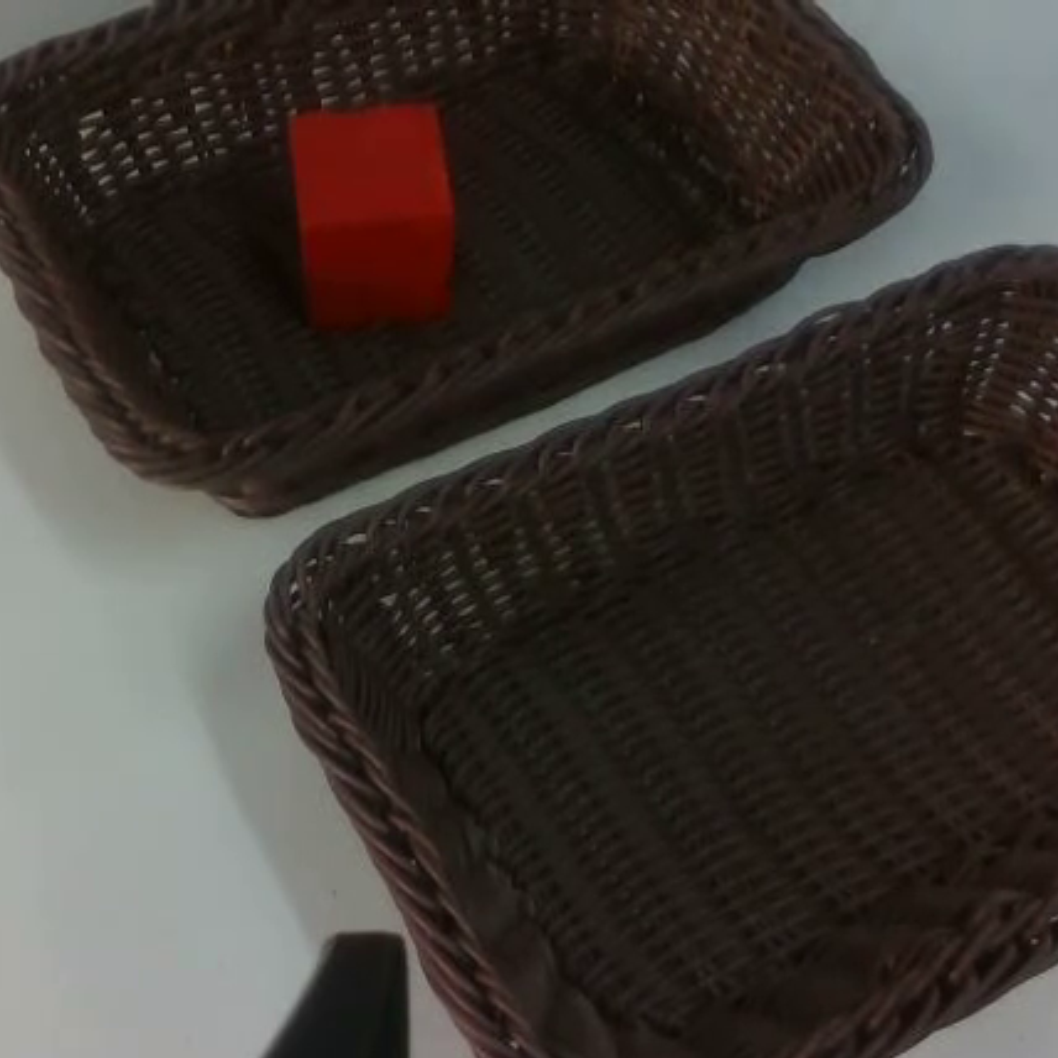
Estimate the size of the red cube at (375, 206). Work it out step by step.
Real size ≈ 6.7 cm
Edges: (365, 110), (387, 319)
Apparent size = √((387 - 365)² + (319 - 110)²) = 210 px
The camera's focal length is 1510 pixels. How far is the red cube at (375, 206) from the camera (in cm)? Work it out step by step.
Depth = focal length × real size / apparent size = 1510 × 6.7 / 210 = 48.2 cm
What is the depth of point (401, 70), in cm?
57.1
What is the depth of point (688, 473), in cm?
46.6
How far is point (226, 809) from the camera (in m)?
0.454
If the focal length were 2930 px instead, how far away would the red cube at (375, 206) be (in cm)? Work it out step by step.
Depth = focal length × real size / apparent size = 2930 × 6.7 / 210 = 93.5 cm
